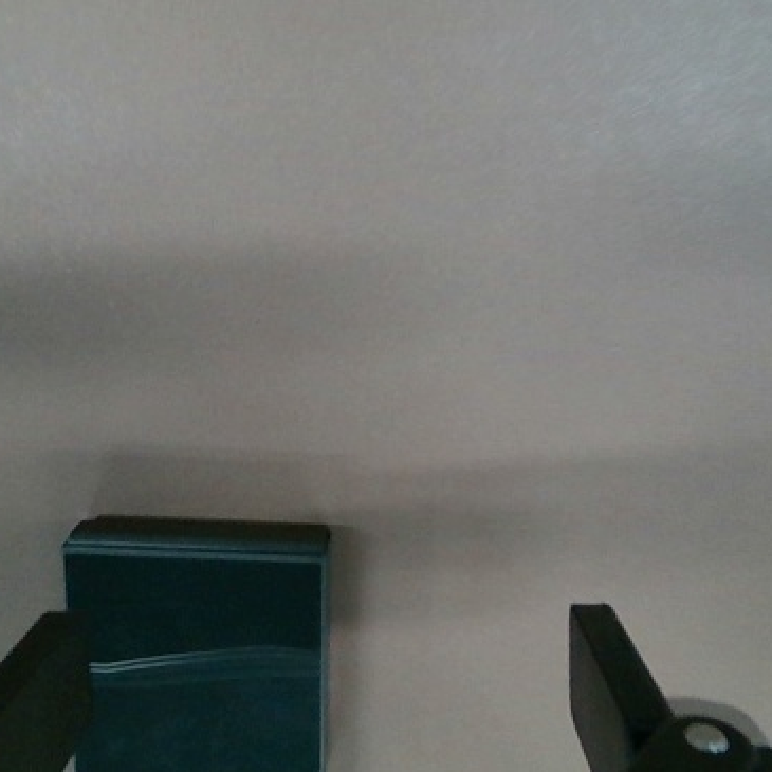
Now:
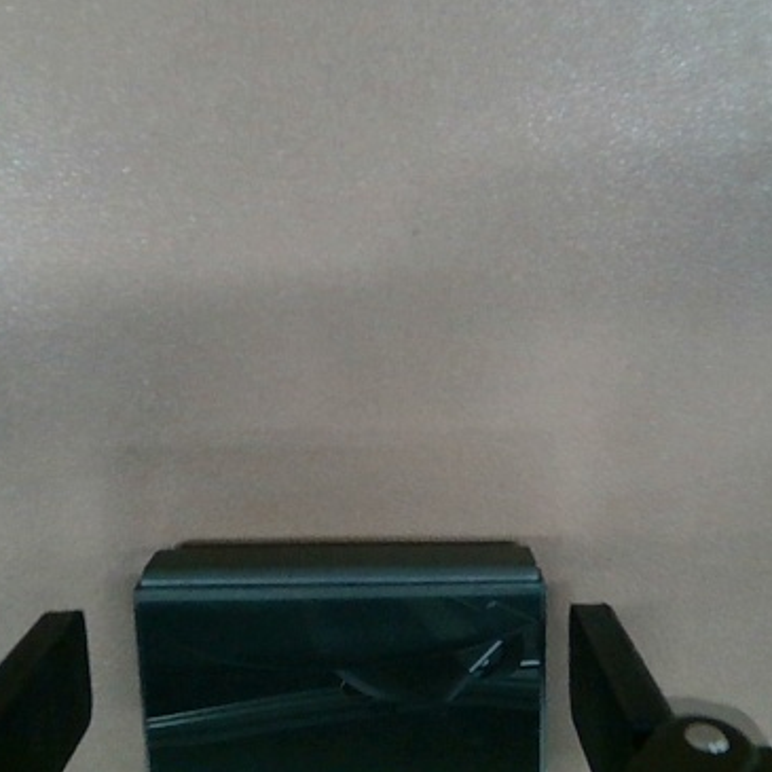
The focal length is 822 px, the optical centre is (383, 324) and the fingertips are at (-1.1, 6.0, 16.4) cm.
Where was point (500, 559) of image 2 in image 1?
[303, 537]
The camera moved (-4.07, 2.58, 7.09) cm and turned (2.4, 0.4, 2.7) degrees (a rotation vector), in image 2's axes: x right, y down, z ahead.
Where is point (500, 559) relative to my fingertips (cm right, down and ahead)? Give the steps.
In image 1: (303, 537)
Lens distortion: small
With the camera's turn undone = (303, 537) rotated by (-2.4, -0.4, -2.7) degrees = (307, 578)
Parallax in x = 307 - 500 = -193 px
Pixels from centre = 307 - 383 = -76 px
Depth = (focal length · move right - pixels from centre · move ahead) / parallax = (822 · (-4.07) - (-76) · 7.09) / (-193) = (-3345.54 - (-538.84)) / (-193) = -2806.7 / (-193) = 14.5 cm
Right of the camera = (x - centre x) · depth / focal length = (500 - 383) · 14.5 / 822 = 2.1 cm
Down from the camera = (y - centre y) · depth / focal length = (559 - 324) · 14.5 / 822 = 4.1 cm
From the fingertips = (right, down, depth) - fingertips = (2.1, 4.1, 14.5) - (-1.1, 6.0, 16.4) = (3.2, -1.9, -1.9) cm
Between the fingers? no
